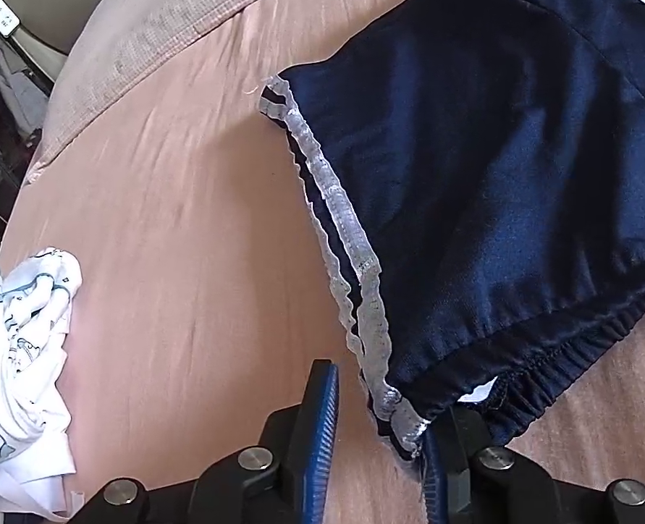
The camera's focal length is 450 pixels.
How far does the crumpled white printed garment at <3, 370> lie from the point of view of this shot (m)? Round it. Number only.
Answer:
0.22
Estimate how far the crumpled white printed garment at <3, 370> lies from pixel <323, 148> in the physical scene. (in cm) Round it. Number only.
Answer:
24
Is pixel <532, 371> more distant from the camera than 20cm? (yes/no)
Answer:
no
